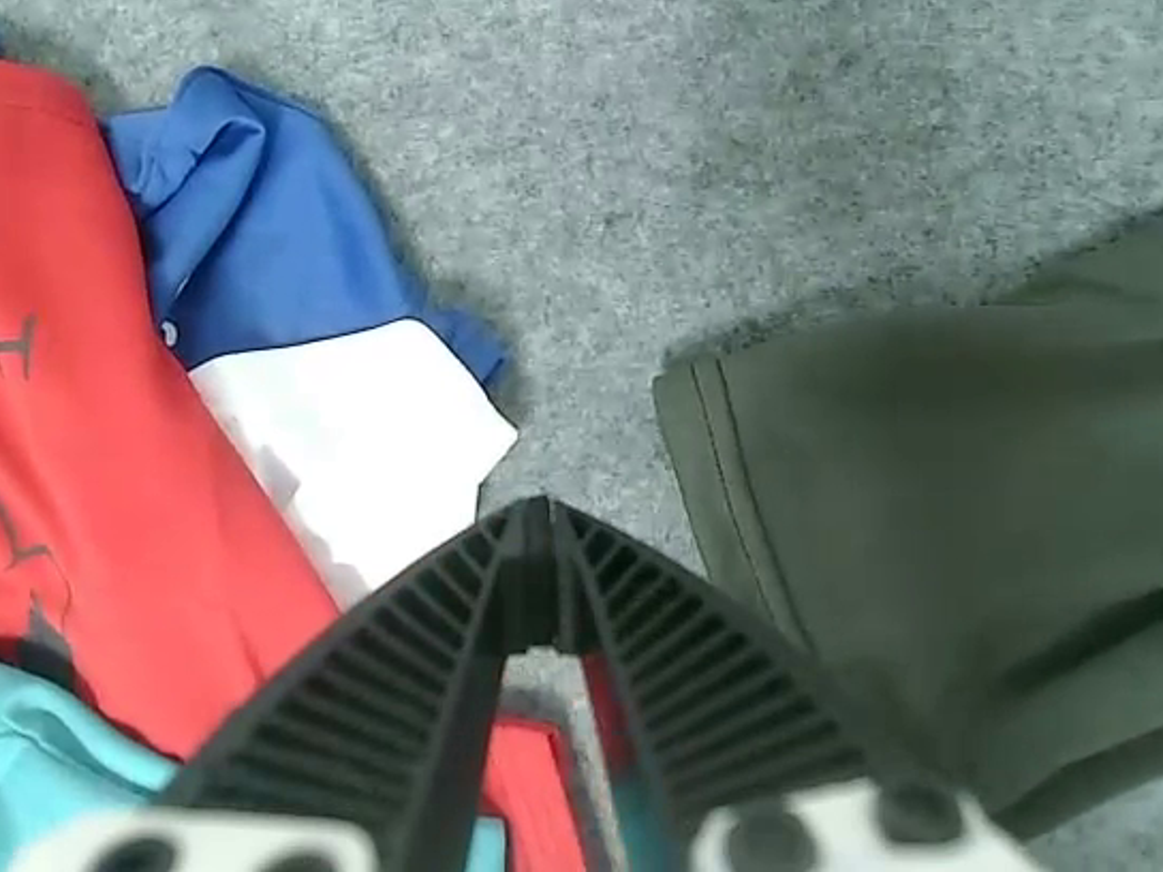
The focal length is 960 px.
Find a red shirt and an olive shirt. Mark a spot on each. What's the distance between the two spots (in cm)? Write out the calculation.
Red shirt: pixel (56, 402), depth ≈ 23.9 cm
Olive shirt: pixel (997, 490), depth ≈ 26.4 cm
Gap across the image ≈ 24.3 cm
Depth gap = 26.4 − 23.9 = 2.5 cm
Total distance = √(gap across the image² + depth gap²) = √(24.3² + 2.5²) = 24.4 cm
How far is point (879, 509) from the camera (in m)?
0.265
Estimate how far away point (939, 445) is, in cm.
26.5
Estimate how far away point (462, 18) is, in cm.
28.3
